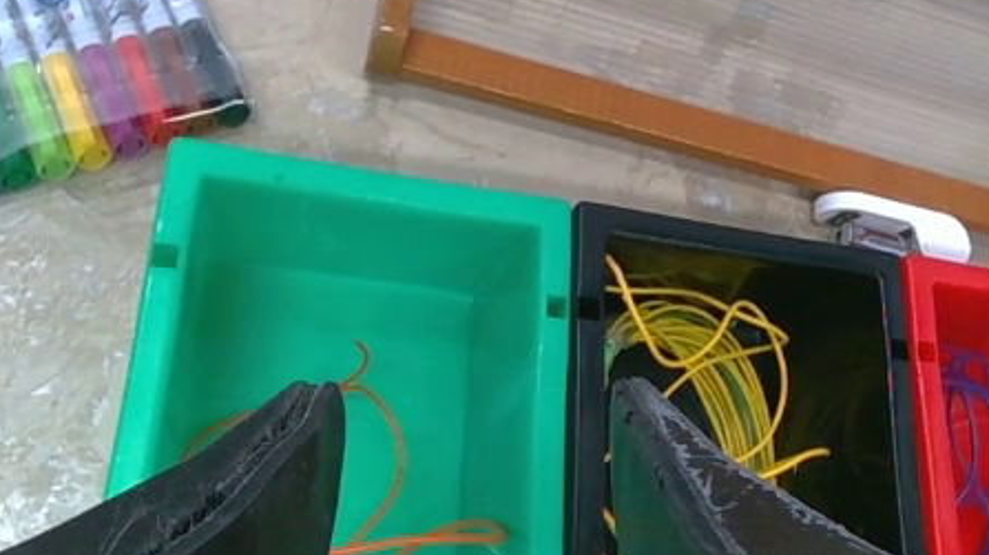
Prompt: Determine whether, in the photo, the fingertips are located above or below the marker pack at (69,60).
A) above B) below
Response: B

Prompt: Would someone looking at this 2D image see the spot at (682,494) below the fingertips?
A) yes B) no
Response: A

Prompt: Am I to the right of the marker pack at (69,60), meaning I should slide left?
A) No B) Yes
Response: B

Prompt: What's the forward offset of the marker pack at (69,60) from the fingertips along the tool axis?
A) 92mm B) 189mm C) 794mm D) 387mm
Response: B

